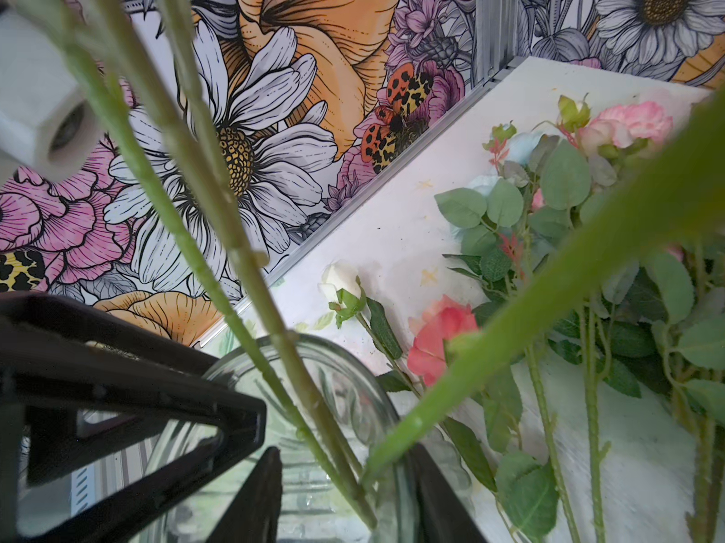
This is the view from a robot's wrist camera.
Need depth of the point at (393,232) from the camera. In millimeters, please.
Approximately 391 mm.
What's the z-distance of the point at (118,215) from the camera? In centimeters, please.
Approximately 32.6 cm.
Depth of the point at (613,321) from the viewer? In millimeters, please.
Approximately 254 mm.
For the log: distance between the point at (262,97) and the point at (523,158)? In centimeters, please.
Approximately 28.7 cm.
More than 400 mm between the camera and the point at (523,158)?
No.
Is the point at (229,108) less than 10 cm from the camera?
No.
